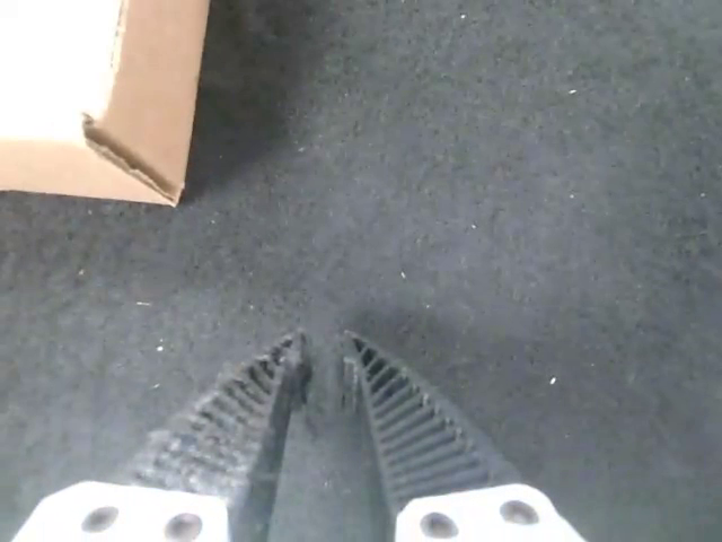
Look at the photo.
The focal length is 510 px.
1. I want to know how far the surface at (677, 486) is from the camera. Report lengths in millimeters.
Estimated at 132 mm.
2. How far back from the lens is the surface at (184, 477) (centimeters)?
That's 8.3 cm.
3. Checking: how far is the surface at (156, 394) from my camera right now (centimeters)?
That's 13.8 cm.
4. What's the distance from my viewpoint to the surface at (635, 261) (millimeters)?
139 mm or so.
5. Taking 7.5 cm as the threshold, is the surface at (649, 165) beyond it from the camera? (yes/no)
Yes
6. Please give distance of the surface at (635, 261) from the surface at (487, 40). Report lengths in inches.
The distance is about 2.9 in.
